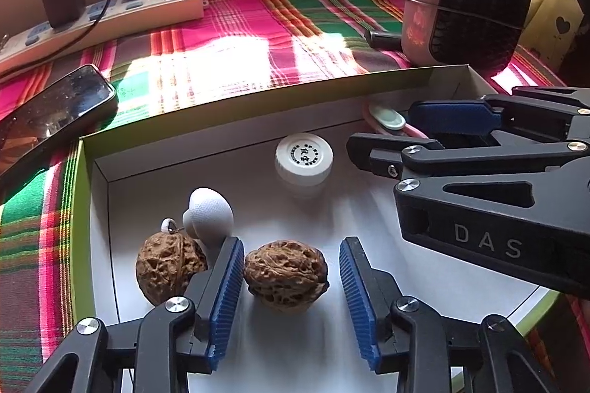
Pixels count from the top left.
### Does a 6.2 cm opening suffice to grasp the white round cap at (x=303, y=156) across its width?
yes

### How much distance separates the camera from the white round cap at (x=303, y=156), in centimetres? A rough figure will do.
about 14 cm

